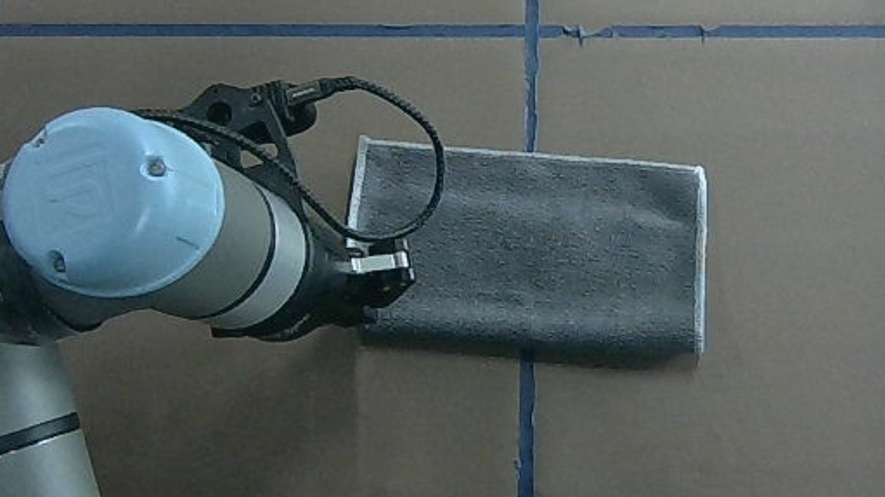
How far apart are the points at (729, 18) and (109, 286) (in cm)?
53.6
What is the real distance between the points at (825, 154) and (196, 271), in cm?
48.9
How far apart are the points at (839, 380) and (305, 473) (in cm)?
35.7
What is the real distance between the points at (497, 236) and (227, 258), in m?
0.310
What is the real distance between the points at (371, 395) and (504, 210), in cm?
15.4
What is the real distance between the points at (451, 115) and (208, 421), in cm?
26.6
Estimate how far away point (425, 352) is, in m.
0.814
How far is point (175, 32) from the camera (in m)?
0.895
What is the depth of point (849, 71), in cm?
89.0
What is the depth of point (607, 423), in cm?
79.5
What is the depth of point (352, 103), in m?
0.881
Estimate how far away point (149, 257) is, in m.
0.490
